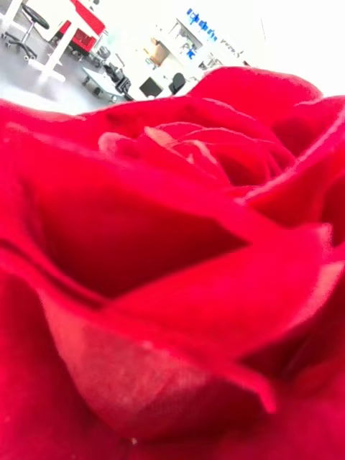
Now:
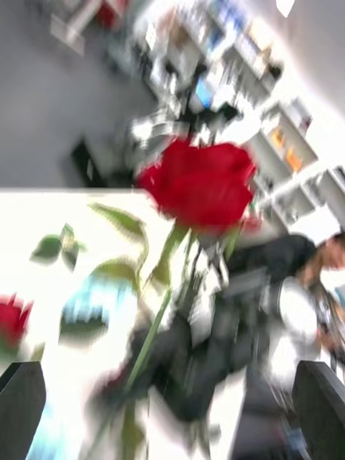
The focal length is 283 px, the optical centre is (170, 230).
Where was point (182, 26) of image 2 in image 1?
[159, 41]
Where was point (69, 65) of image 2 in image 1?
[51, 92]
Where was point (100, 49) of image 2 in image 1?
[82, 73]
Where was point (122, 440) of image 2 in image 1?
out of view
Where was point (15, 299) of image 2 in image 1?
out of view
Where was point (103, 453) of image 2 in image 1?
out of view
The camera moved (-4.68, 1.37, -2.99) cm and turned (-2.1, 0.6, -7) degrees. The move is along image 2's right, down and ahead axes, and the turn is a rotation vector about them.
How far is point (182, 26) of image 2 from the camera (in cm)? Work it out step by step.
Match in image 1: (159, 41)
Lens distortion: too large to triangulate
Depth by eye ~ 467.6 cm
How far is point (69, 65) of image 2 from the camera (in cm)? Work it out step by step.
Match in image 1: (51, 92)
Lens distortion: small
With the camera's turn undone = (51, 92) rotated by (2.1, -0.6, 7) degrees = (64, 64)
Shift in x = 64 - 69 = -5 px, too small to triangulate
Depth by eye ~ 326.1 cm
